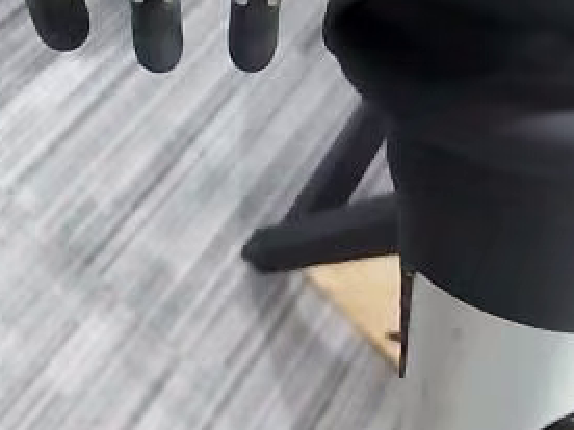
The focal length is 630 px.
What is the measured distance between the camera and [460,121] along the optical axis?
68 millimetres

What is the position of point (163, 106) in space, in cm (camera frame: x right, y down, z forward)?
(-13.9, -12.1, 69.2)

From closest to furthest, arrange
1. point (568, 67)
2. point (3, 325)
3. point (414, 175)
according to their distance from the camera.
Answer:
point (568, 67)
point (414, 175)
point (3, 325)

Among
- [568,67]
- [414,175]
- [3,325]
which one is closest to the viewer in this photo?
[568,67]

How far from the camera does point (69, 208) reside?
0.623m

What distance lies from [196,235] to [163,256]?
1.79 inches

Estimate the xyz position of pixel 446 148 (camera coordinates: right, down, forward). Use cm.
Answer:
(1.8, -0.8, 7.4)

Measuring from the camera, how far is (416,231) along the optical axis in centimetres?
8.8

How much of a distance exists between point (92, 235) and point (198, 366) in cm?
18.0

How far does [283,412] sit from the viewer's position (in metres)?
0.709

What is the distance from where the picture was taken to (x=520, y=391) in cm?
9.3

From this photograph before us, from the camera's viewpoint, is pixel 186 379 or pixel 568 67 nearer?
pixel 568 67

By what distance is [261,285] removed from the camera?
71.8 cm

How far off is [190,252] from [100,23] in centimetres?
26.9

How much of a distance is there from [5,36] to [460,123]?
65.0 cm

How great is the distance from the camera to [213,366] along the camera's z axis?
0.674 meters

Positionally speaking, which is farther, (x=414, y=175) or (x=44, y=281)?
(x=44, y=281)

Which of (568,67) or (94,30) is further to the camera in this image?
(94,30)

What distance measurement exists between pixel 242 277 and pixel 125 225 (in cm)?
14.6

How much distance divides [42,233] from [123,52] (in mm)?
220

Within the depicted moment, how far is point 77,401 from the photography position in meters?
0.597

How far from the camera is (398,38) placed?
0.070 meters

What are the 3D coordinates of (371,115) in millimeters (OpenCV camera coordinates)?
(105, -128, 822)
